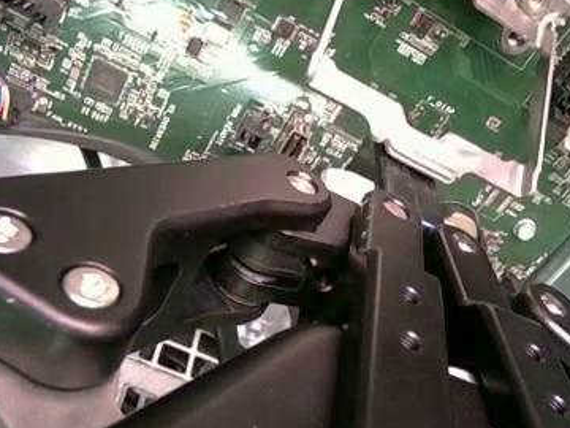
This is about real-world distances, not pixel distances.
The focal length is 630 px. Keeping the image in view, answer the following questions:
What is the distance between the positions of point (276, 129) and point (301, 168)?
7.9 centimetres

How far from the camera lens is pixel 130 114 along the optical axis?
7.92 inches

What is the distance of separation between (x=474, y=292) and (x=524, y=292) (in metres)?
0.02

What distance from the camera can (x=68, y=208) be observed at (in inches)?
3.32

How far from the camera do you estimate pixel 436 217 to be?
0.461 ft

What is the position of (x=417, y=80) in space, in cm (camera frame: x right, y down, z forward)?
(4.1, -4.1, 18.9)

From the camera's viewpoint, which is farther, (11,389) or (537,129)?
(537,129)

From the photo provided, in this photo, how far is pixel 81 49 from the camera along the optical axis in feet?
0.63

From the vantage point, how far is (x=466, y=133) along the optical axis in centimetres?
19.7

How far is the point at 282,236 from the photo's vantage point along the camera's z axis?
11.7 centimetres

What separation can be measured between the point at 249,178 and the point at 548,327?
0.06 meters

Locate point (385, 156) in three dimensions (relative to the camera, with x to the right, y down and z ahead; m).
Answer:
(0.026, -0.015, 0.162)

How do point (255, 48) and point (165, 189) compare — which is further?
point (255, 48)

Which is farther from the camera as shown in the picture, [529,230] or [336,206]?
[529,230]

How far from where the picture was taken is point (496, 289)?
11.8 cm

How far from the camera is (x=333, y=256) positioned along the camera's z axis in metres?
0.12
